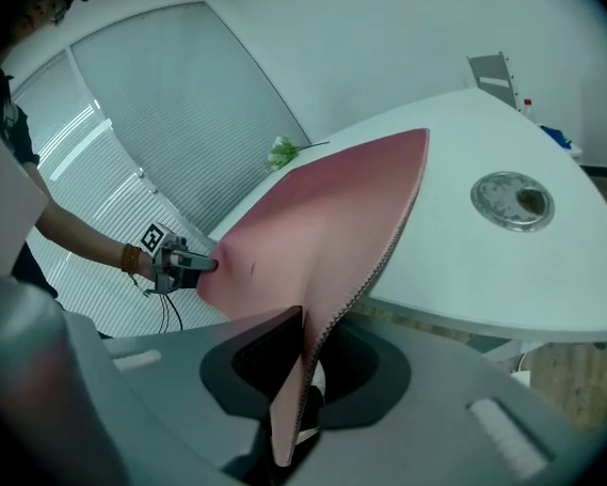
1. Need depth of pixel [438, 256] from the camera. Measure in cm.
8.8
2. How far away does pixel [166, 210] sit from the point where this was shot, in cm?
64.4
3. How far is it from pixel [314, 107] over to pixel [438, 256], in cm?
128.5
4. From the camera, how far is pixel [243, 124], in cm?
80.8
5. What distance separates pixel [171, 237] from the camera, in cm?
33.6
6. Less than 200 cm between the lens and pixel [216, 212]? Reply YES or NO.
YES
